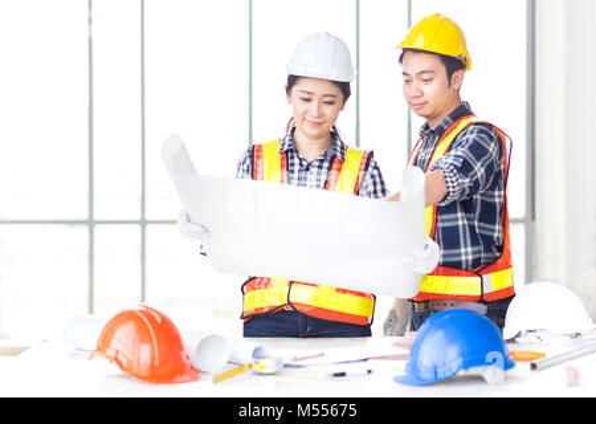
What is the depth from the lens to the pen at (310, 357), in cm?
398.5
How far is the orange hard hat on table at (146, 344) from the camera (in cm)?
372.4
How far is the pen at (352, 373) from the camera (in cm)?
379.5
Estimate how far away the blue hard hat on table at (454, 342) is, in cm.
367.1
